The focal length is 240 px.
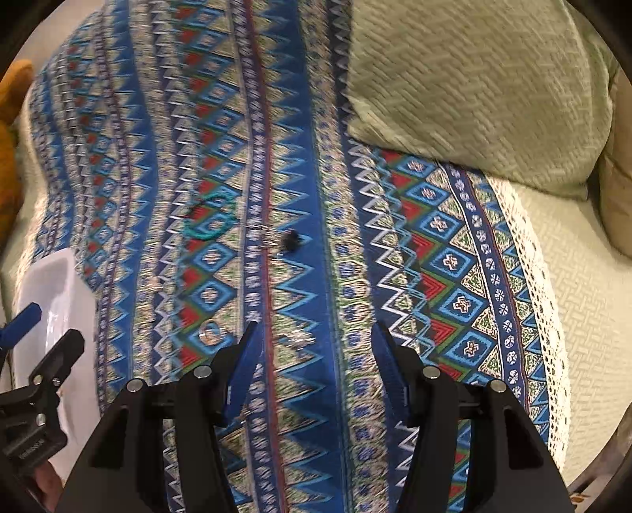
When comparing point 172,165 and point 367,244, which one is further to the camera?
point 172,165

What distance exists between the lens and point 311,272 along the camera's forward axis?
199 millimetres

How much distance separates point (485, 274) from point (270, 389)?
20.4 centimetres

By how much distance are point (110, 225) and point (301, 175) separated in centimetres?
28.8

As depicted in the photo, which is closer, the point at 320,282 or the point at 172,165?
the point at 320,282

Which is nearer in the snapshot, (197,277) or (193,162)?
(197,277)

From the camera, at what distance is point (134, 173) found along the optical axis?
260 mm

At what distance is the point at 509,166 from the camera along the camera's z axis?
19.0 centimetres

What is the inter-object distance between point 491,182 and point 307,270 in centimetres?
22.7

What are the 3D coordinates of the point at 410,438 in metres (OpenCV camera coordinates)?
(0.071, 0.130, 0.135)

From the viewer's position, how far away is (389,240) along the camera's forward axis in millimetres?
200

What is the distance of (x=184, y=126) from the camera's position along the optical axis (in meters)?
0.243

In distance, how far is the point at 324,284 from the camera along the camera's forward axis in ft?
0.634

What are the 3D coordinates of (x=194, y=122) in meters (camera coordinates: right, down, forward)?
(-0.151, -0.177, 0.242)

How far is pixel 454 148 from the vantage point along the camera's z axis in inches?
7.90

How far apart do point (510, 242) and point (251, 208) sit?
262 millimetres

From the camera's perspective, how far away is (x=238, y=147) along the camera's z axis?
264 mm
